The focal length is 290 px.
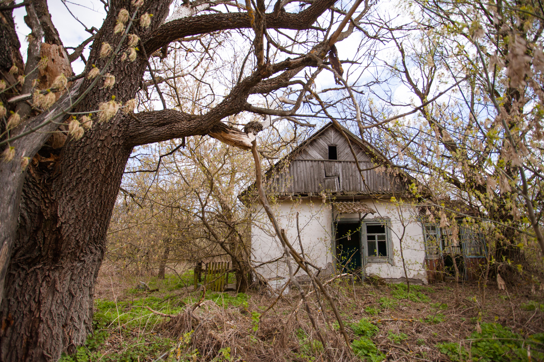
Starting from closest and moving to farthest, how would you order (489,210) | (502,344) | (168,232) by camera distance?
(502,344) < (489,210) < (168,232)

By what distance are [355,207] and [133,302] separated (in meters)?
6.53

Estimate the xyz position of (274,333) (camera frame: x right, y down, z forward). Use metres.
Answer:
(0.03, 1.78, 3.43)

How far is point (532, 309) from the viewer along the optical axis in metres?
3.36

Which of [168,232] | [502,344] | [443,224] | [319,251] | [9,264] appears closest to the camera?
[443,224]

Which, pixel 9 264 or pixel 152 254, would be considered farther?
pixel 152 254

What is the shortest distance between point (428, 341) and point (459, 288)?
18.0ft

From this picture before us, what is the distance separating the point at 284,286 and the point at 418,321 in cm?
253

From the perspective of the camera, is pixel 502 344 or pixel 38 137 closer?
pixel 38 137

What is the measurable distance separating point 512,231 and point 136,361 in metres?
6.15

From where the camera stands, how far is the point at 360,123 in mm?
2377

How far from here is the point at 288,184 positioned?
9.48 meters

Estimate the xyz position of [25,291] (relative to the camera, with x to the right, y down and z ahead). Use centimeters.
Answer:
(-224, 100, 268)

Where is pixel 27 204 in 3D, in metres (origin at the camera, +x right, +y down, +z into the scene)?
(-2.23, 0.22, 2.70)

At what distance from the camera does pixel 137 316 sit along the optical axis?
14.1 feet

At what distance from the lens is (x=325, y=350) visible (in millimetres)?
3045

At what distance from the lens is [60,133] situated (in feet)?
10.4

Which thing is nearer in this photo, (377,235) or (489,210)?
(489,210)

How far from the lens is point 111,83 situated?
189 centimetres

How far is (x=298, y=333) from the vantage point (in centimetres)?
360

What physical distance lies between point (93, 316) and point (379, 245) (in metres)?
9.47

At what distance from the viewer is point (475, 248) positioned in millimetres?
10352

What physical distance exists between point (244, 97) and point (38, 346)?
3.09 meters
